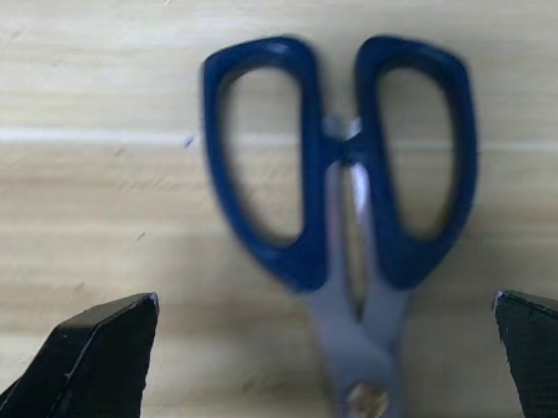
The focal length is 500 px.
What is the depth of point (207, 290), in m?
0.136
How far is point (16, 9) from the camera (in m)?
0.161
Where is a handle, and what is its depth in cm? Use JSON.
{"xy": [405, 258], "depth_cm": 13.9}
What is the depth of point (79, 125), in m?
0.150
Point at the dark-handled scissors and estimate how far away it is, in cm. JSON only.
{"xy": [359, 344], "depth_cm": 13.1}
